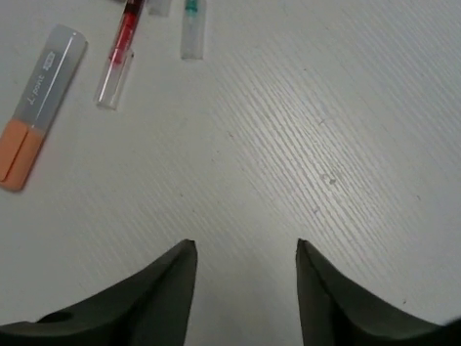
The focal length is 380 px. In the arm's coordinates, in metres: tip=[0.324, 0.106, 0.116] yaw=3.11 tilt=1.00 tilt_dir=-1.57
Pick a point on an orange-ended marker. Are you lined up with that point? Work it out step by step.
Orange-ended marker: at (18, 148)
Spot straight below the gripper: (258, 249)
Gap right in the picture ≈ -0.160 m
Gap up in the picture ≈ 0.065 m
Picture right, in the arm's axes = (cos(yaw), sin(yaw)) = (cos(3.11), sin(3.11)) = (-1.000, 0.032)
Picture up, in the arm's axes = (-sin(yaw), cos(yaw)) = (-0.032, -1.000)
Move = gap right × picture right + gap up × picture up = -0.160 × (-1.000, 0.032) + 0.065 × (-0.032, -1.000) = (0.158, -0.070) m
New position = tip + move = (0.324, 0.106) + (0.158, -0.070) = (0.482, 0.036) m
Length of the move = √(0.158² + (-0.070)²) = 0.173 m
Lined up (within 0.02 m)? 0.173 ≥ 0.02, so no
